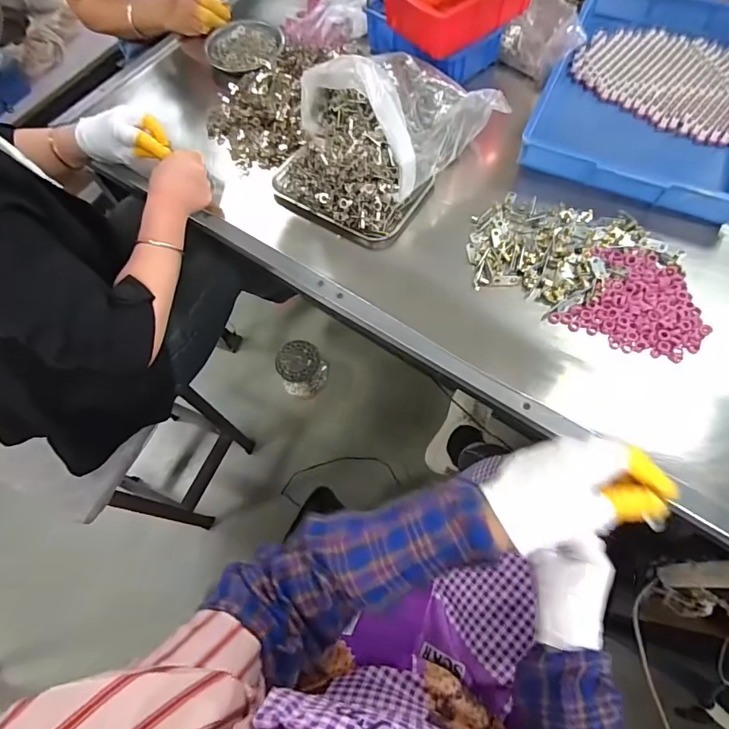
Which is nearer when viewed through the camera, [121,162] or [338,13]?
[121,162]

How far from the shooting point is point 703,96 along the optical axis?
64.9 centimetres

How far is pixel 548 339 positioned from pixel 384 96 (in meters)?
0.380

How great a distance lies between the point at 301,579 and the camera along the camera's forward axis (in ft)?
1.203

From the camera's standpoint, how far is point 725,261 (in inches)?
21.93

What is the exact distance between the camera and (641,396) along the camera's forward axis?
0.569 metres

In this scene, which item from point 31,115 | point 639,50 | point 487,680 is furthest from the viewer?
point 31,115

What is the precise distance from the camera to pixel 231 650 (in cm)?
31.1

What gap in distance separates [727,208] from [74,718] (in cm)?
73.9

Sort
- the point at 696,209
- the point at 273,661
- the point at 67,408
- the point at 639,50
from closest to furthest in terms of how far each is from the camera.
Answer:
the point at 273,661, the point at 696,209, the point at 67,408, the point at 639,50

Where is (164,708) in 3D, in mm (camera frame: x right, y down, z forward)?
(-96, 165, 220)

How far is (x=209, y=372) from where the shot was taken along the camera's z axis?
1.344 metres

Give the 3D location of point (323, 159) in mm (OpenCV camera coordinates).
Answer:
(-58, -289, 639)

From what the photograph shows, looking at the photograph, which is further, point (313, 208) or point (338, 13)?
point (338, 13)

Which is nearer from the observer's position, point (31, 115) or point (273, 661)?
point (273, 661)

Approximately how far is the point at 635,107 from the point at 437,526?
0.684 metres

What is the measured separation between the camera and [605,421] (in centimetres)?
59.0

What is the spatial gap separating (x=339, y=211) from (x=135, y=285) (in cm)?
26.6

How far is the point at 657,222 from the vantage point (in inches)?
23.65

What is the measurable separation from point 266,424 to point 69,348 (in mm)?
879

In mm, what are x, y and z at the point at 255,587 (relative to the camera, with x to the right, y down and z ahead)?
(-85, 175, 360)

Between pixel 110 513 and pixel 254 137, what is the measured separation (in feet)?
3.310

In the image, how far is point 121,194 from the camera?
0.833 metres
